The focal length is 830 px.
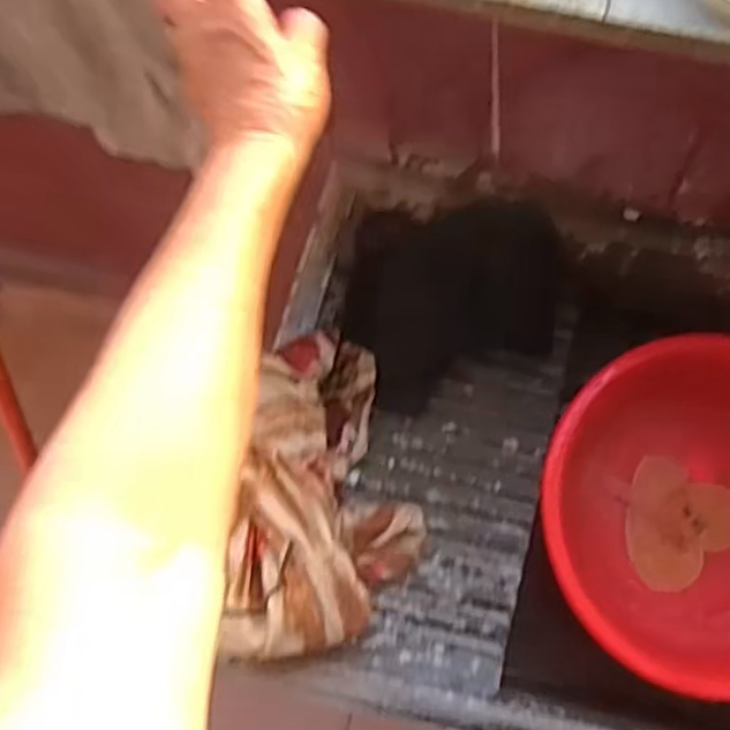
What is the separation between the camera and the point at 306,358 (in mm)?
698

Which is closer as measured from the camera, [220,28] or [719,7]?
[220,28]

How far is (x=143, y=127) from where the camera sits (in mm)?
811

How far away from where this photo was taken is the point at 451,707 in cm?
61.0

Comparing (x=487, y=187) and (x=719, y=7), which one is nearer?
(x=719, y=7)

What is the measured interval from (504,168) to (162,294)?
1.371ft

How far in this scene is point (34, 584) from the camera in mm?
288

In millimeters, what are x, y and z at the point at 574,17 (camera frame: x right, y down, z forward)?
(133, -217, 513)

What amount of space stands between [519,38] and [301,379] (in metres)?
0.306

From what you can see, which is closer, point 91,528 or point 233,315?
point 91,528

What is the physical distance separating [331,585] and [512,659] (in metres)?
0.313

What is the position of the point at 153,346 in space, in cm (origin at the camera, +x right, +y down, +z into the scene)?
(-8.1, -0.7, 35.0)

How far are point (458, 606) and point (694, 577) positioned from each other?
26.1 cm

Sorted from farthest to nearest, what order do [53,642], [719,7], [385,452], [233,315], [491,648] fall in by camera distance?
[385,452]
[491,648]
[719,7]
[233,315]
[53,642]

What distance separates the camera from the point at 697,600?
0.746 meters

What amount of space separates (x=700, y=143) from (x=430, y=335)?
0.272 m

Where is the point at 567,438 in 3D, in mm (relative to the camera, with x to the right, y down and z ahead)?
(181, 65, 715)

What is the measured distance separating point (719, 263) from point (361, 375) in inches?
12.88

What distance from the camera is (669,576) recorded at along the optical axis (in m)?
0.756

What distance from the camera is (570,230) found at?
2.391ft

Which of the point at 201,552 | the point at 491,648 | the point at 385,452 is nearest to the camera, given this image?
the point at 201,552

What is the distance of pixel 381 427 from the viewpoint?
73.8 centimetres

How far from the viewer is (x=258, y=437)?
2.130 ft
